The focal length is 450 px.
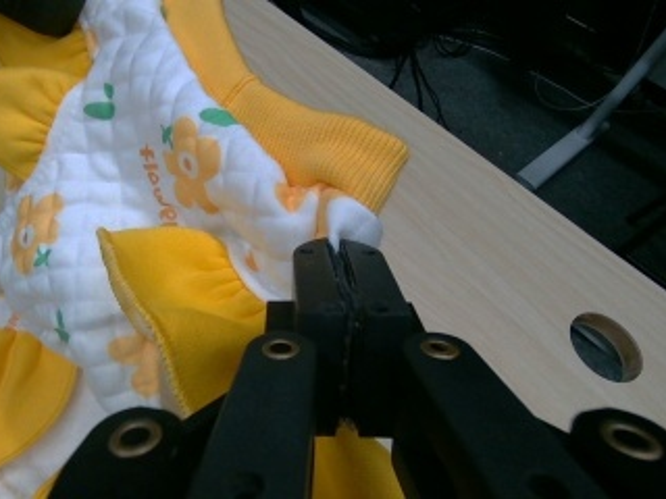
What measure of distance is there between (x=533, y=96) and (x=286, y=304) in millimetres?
1777

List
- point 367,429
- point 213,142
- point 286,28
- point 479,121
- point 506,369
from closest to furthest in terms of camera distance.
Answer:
point 367,429, point 213,142, point 506,369, point 286,28, point 479,121

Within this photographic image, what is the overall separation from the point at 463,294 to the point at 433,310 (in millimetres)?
28

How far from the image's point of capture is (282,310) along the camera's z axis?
0.280 feet

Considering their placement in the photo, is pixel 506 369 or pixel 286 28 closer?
pixel 506 369

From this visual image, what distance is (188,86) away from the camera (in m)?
0.120

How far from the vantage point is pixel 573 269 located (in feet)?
1.162

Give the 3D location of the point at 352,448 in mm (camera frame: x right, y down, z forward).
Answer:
(3, 35, 80)

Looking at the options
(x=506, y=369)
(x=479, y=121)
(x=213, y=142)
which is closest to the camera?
(x=213, y=142)

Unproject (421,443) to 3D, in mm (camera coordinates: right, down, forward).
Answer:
(13, 28, 67)

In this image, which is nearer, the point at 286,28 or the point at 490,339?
the point at 490,339

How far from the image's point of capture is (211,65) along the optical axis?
5.11 inches

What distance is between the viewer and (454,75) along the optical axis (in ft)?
5.289

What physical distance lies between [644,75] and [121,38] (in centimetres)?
156.9

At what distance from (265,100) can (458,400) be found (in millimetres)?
86

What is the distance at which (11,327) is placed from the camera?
0.230 meters

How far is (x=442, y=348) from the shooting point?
0.071 metres

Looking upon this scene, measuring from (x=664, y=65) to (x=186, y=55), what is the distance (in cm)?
157.9

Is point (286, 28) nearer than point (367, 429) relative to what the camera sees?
No

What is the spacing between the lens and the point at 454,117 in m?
1.486

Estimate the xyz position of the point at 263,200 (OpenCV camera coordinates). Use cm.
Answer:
(-1.6, -1.1, 9.9)

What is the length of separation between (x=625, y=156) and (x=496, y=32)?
62.1 cm

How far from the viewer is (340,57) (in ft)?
1.473
